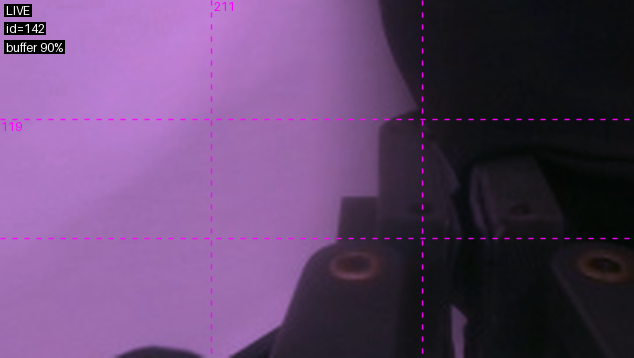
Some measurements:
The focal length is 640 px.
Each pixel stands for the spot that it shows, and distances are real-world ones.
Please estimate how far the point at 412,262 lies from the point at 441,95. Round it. About 7 cm
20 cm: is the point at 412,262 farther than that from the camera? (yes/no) No
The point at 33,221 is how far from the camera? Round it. About 12 cm
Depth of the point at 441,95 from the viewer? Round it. About 14 cm
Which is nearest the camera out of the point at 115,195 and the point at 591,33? The point at 115,195
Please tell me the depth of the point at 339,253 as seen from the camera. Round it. About 8 cm
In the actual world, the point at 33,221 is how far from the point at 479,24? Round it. About 11 cm
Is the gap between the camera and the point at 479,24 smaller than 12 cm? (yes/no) No
